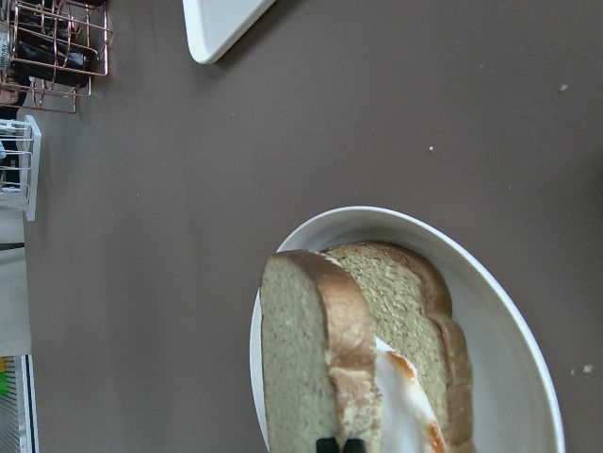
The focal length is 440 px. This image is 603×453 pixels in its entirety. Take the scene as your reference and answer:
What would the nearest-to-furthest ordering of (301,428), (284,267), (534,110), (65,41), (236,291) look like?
1. (301,428)
2. (284,267)
3. (534,110)
4. (236,291)
5. (65,41)

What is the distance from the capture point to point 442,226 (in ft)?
0.72

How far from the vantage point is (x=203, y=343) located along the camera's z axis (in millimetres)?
416

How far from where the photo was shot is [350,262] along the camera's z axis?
24.0 centimetres

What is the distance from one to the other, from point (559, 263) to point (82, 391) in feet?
2.58

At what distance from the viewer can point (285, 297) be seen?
0.535 feet

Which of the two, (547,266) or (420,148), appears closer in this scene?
(547,266)

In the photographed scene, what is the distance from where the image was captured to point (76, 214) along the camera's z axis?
755 millimetres

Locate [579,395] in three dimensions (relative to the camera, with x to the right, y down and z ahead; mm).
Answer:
(111, 69, 174)

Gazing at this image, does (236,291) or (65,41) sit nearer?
(236,291)

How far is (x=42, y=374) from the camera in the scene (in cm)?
100.2

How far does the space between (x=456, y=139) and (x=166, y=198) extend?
13.43 inches

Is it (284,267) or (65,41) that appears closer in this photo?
(284,267)

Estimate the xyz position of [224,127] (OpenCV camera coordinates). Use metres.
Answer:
(-0.068, -0.085, 0.380)

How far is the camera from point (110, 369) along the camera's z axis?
62.6 centimetres

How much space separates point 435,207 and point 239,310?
0.20m

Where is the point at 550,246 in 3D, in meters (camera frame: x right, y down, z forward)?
(0.104, 0.009, 0.182)

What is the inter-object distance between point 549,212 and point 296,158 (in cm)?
17.0

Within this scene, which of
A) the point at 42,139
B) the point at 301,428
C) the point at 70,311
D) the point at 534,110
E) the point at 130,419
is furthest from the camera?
the point at 42,139

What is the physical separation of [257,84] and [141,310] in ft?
1.08

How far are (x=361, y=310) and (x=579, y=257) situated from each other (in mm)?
104

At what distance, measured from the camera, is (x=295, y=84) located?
1.005 ft

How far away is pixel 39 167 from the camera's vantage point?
1.00 meters
